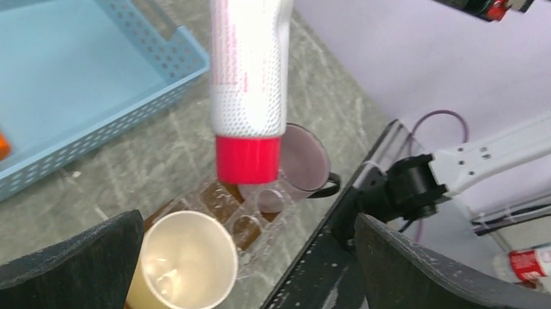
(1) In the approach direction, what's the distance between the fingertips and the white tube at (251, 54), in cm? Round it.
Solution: 4 centimeters
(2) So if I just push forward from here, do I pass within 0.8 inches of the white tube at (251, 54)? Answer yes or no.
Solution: No
